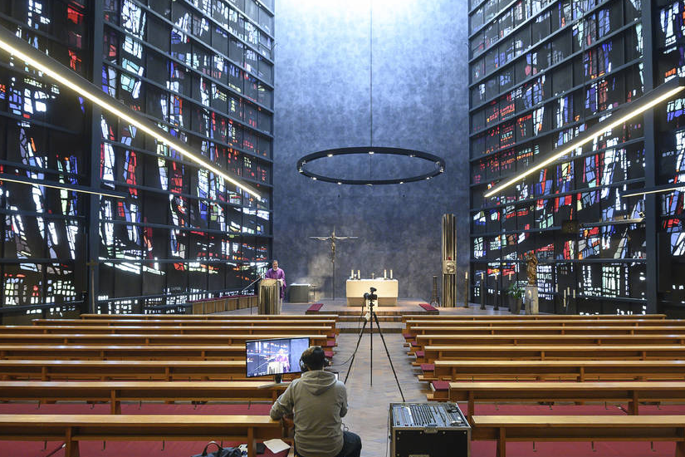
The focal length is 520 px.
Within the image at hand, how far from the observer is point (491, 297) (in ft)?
49.7

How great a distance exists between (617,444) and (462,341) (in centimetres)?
264

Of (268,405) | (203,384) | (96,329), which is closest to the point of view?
(203,384)

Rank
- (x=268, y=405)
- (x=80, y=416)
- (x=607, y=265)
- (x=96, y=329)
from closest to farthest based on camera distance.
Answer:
1. (x=80, y=416)
2. (x=268, y=405)
3. (x=96, y=329)
4. (x=607, y=265)

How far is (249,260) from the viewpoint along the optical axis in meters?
15.9

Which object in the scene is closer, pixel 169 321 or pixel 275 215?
pixel 169 321

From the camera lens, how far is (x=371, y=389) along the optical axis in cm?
581

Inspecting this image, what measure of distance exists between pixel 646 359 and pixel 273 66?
15.3 m

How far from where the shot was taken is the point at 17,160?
9.06 meters

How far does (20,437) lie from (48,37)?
8.76m

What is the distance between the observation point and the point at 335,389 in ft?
9.32

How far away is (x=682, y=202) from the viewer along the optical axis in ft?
30.1

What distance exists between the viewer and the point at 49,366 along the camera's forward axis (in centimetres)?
444

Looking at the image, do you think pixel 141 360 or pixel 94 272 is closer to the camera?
pixel 141 360

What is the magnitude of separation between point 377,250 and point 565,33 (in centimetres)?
837

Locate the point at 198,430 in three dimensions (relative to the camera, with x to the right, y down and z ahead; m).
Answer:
(-0.76, 1.08, 2.80)

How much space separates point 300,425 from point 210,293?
11.7m

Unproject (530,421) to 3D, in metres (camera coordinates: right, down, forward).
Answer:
(0.99, 1.01, 2.66)

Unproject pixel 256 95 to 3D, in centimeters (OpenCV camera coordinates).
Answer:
(-272, -421, 1672)

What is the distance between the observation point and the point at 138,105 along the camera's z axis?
39.0ft

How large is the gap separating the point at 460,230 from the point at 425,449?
14413 mm

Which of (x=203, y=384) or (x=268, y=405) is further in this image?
(x=268, y=405)

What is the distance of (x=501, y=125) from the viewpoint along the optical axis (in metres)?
15.1
